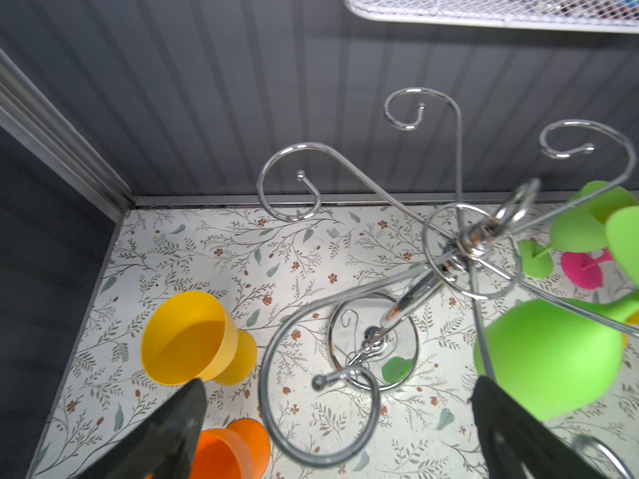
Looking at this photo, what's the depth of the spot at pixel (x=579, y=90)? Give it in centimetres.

The camera is separated from the spot at pixel (x=579, y=90) by 38.3 cm.

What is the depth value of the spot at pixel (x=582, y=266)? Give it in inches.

The spot at pixel (x=582, y=266) lies at roughly 18.7 in from the camera.

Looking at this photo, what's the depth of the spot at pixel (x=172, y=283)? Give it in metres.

The camera is separated from the spot at pixel (x=172, y=283) by 0.479 m.

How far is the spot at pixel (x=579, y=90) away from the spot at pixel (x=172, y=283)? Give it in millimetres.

In the real scene, the spot at pixel (x=579, y=90) and the spot at pixel (x=172, y=283) are separated by 712 mm, point to point.

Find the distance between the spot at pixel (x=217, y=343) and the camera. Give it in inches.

Relative to the camera, the spot at pixel (x=217, y=343) sits at a depth of 14.1 in.

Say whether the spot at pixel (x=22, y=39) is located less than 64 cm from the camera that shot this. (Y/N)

Y.

